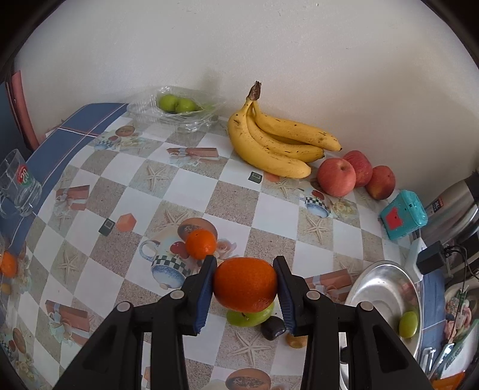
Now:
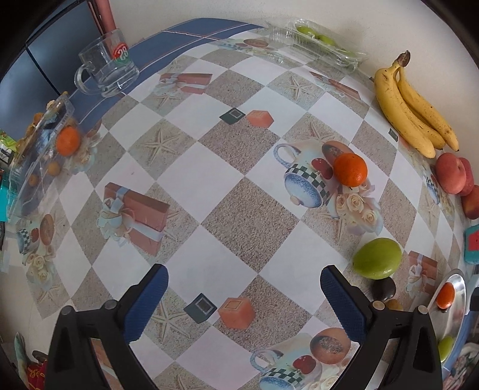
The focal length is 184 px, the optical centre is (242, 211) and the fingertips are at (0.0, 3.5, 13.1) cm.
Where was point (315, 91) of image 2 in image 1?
[169, 172]
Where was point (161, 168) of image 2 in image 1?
[74, 284]
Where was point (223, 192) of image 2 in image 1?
[115, 295]
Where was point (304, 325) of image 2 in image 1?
[210, 374]
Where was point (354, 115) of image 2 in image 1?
[207, 180]
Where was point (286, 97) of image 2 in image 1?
[143, 191]
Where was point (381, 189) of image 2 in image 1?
[244, 242]
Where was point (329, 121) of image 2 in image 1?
[183, 199]
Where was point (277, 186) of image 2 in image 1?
[148, 279]
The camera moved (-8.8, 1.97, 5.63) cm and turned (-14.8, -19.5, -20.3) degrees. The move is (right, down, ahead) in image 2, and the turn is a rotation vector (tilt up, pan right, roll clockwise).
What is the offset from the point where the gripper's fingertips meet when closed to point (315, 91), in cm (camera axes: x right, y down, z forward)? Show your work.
In image 1: (169, 172)
Lens distortion: too large to triangulate
Depth ≈ 20.8 cm
Right of the camera ≈ 10.5 cm
Down from the camera ≈ -17.3 cm
From the fingertips = (right, down, depth) − fingertips = (10.5, -17.3, 20.8) − (0.0, 3.5, 13.1) = (10.5, -20.8, 7.7) cm
Between the fingers? no
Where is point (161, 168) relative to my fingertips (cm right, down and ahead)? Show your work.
In image 1: (74, 284)
Lens distortion: too large to triangulate
Depth ≈ 17.6 cm
Right of the camera ≈ -8.5 cm
Down from the camera ≈ -4.5 cm
From the fingertips = (right, down, depth) − fingertips = (-8.5, -4.5, 17.6) − (0.0, 3.5, 13.1) = (-8.5, -8.0, 4.5) cm
Between the fingers? no
